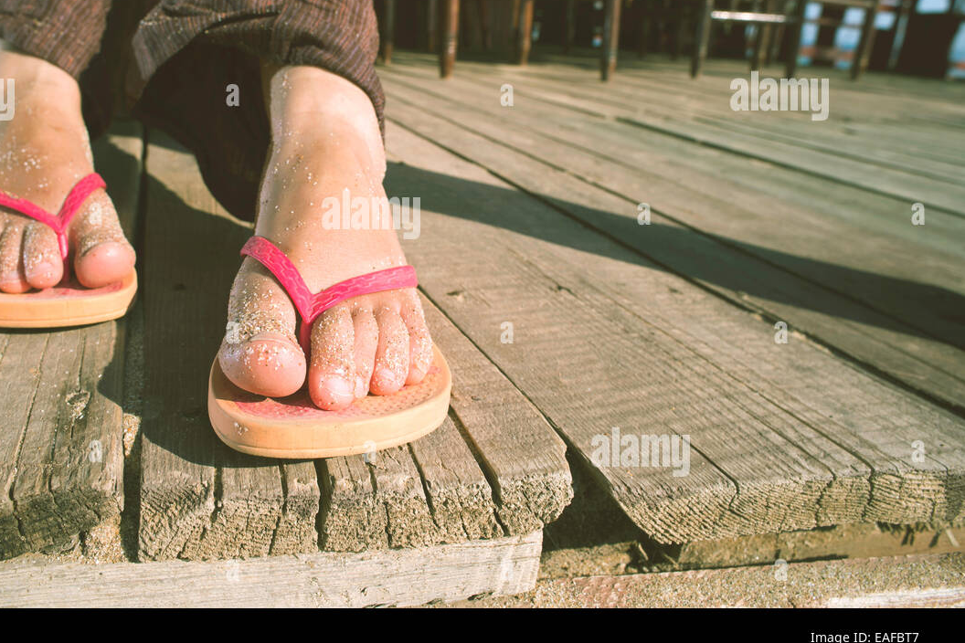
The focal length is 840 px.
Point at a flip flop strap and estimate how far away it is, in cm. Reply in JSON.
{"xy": [324, 295], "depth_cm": 38.4}
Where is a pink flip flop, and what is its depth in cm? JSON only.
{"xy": [300, 413], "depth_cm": 33.9}
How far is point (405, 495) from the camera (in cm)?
32.4
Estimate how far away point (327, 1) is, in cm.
48.3
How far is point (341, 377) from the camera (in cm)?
35.0
